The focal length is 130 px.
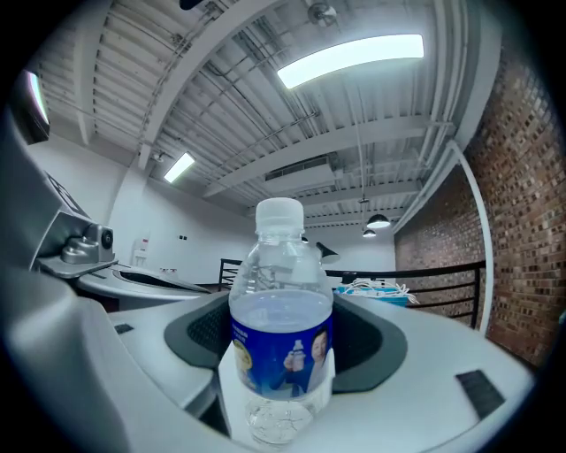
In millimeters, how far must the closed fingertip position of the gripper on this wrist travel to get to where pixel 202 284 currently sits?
4143

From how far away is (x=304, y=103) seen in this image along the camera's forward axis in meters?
1.325

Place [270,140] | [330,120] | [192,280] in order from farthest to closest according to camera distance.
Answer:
[192,280] > [270,140] > [330,120]

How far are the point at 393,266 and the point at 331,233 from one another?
8.696ft

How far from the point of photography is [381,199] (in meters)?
3.289

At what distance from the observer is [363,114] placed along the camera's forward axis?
1304 millimetres

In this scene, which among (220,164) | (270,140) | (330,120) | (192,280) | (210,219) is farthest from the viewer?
(210,219)

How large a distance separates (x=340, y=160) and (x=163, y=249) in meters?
4.311

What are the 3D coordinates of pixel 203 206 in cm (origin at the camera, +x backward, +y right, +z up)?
(-345.0, -222.9, 53.1)

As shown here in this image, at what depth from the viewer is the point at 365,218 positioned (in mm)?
4185

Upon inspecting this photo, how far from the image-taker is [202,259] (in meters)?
3.311

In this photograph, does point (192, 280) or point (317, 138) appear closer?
point (317, 138)

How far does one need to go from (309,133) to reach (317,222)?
3.570 meters

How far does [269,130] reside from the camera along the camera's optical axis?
1.771m

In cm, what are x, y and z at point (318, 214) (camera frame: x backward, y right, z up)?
(-486.8, 134.9, 40.2)

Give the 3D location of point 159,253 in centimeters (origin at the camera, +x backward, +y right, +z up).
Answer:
(-244.4, -288.2, -66.1)

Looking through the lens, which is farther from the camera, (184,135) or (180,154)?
(180,154)

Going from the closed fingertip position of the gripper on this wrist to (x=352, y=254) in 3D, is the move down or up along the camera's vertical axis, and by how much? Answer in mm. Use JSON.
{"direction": "down", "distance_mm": 1031}

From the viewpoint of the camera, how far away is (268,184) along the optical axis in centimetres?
273.3

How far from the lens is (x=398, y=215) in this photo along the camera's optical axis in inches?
138.75

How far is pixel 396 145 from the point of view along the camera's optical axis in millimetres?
1613

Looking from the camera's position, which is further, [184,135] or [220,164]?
[220,164]

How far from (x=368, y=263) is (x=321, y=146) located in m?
4.350

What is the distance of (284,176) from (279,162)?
333mm

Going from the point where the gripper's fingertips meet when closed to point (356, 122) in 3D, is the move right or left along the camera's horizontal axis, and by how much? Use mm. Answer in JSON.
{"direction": "right", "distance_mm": 838}

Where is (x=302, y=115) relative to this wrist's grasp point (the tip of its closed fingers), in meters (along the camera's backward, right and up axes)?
(-1.386, 0.280, 1.534)

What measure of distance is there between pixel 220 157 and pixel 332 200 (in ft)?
9.078
